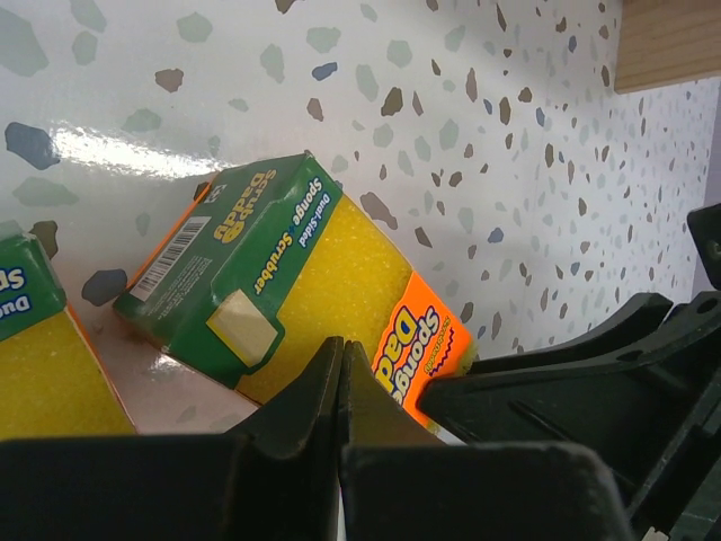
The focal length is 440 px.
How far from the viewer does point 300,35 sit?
0.656 ft

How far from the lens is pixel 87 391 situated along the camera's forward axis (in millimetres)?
99

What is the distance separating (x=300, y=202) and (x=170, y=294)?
47 millimetres

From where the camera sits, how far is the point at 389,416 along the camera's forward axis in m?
0.08

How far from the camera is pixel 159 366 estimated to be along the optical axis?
17.4 centimetres

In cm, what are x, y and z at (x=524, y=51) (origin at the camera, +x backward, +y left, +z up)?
(-31.8, -11.5, 16.3)

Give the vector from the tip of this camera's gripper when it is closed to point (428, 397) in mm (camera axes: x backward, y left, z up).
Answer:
(-29, -33, -25)

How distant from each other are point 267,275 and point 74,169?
3.28 inches

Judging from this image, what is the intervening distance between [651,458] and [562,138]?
28.7cm

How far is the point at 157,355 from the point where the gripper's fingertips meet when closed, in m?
0.08

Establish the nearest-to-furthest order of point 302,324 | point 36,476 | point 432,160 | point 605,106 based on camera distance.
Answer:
point 36,476 → point 302,324 → point 432,160 → point 605,106

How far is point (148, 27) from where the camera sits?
6.28 inches

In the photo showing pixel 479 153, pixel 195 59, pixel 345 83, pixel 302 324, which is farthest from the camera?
pixel 479 153

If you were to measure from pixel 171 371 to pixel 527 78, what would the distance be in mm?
308

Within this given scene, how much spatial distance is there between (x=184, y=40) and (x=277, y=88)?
0.137 feet

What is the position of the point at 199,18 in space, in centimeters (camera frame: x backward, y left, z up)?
(-17.1, 6.6, 10.1)

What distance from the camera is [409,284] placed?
0.17 meters

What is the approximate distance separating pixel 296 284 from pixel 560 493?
4.34 inches

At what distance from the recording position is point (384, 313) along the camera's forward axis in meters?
0.16

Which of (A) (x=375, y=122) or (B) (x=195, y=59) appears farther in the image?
(A) (x=375, y=122)

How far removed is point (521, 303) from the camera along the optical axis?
347mm

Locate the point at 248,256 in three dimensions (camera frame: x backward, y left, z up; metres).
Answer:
(-0.123, 0.033, 0.005)

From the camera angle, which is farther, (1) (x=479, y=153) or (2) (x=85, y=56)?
(1) (x=479, y=153)

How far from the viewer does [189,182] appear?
0.17 meters

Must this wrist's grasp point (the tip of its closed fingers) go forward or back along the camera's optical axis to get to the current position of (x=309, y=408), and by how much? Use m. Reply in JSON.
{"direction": "back", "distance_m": 0.061}

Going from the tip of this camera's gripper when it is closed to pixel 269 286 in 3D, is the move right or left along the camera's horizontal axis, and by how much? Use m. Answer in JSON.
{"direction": "left", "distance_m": 0.020}

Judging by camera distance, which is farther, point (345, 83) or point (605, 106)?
point (605, 106)
